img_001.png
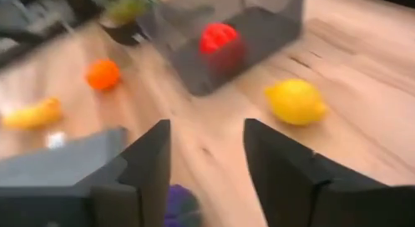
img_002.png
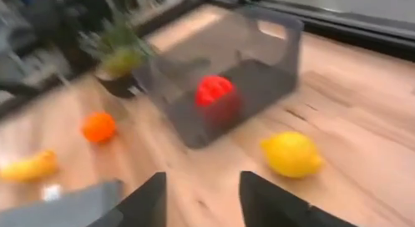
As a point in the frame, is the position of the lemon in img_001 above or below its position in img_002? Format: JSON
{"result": "above"}
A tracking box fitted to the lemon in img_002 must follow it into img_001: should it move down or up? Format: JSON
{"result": "up"}
